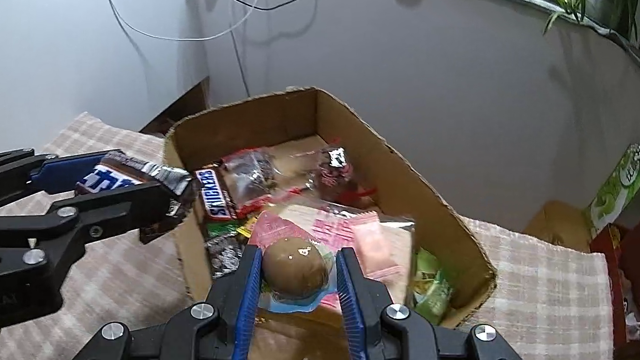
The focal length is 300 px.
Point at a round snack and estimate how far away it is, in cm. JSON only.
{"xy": [295, 270], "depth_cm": 11.0}
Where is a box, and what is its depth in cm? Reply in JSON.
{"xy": [273, 119], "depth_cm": 31.1}
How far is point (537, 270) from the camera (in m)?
0.201
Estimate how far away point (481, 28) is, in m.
0.414
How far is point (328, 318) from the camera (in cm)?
17.3
